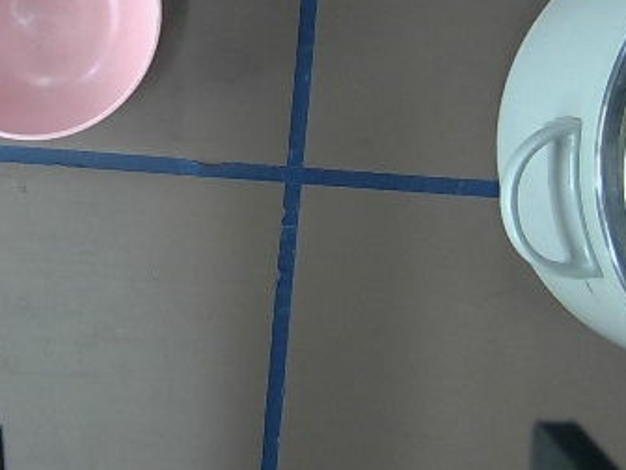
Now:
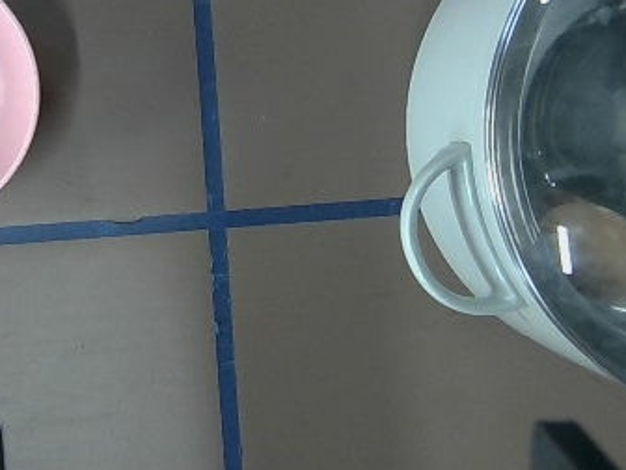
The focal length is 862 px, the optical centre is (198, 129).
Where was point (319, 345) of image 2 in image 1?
[371, 306]
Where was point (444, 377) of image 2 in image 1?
[482, 352]
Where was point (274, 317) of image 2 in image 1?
[334, 274]
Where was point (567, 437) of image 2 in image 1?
on the gripper
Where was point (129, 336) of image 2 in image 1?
[196, 271]
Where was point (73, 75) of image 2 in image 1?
[181, 19]
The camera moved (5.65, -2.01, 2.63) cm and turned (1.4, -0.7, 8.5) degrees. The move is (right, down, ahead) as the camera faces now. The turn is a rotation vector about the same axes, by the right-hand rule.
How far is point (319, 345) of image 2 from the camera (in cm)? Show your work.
Same point in image 1: (371, 306)
Lens distortion: small
Corrected for the turn = (371, 306) rotated by (-1.4, 0.7, -8.5) degrees = (409, 300)
Shift in x = 409 − 319 = 90 px
Pixels from centre = 409 − 198 = 211 px
Depth = (focal length × move right − pixels from centre × move ahead) ÷ shift = (862 × 5.65 − 211 × 2.63) ÷ 90 = (4870.3 − 554.93) ÷ 90 = 4315.37 ÷ 90 = 47.9 cm
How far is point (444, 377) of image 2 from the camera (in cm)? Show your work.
Same point in image 1: (482, 352)
Lens distortion: small
Corrected for the turn = (482, 352) rotated by (-1.4, 0.7, -8.5) degrees = (527, 330)
Shift in x = 527 − 444 = 83 px
Pixels from centre = 527 − 198 = 329 px
Depth = (focal length × move right − pixels from centre × move ahead) ÷ shift = (862 × 5.65 − 329 × 2.63) ÷ 83 = (4870.3 − 865.27) ÷ 83 = 4005.03 ÷ 83 = 48.3 cm
